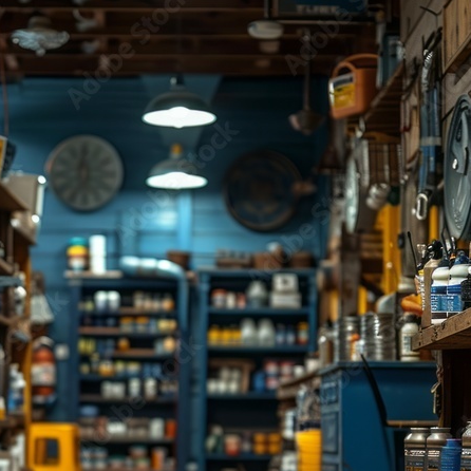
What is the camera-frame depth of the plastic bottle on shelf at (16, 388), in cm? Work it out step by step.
Opposite edges: (16, 364), (13, 413)
Real size parallel to the image plane ≈ 40.6 cm
Size in pixels = √((16 - 13)² + (413 - 364)²) = 49 px
Focal length ≈ 1160 px
Depth = focal length × real size / size in pixels = 1160 × 40.6 / 49 = 961.1 cm
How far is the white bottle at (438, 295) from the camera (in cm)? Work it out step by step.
Opposite edges: (442, 258), (438, 322)
Real size parallel to the image plane ≈ 24.2 cm
Size in pixels = √((442 - 438)² + (322 - 258)²) = 64 px
Depth = focal length × real size / size in pixels = 1160 × 24.2 / 64 = 438.6 cm
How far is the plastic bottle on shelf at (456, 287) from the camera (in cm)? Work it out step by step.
Opposite edges: (462, 251), (452, 314)
Real size parallel to the image plane ≈ 23.5 cm
Size in pixels = √((462 - 452)² + (314 - 251)²) = 64 px
Depth = focal length × real size / size in pixels = 1160 × 23.5 / 64 = 425.9 cm
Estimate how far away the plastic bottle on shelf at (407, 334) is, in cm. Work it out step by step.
Opposite edges: (408, 313), (409, 361)
Real size parallel to the image plane ≈ 26.4 cm
Size in pixels = √((409 - 408)² + (361 - 313)²) = 48 px
Depth = focal length × real size / size in pixels = 1160 × 26.4 / 48 = 638.0 cm
